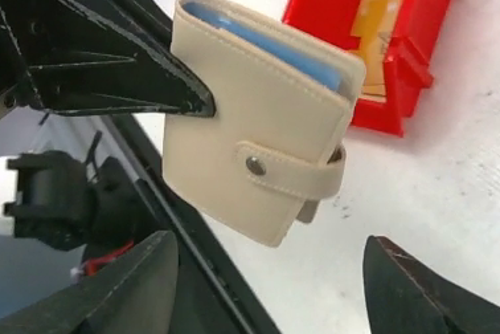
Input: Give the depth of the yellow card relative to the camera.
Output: approx. 48.7 centimetres
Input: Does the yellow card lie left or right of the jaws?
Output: right
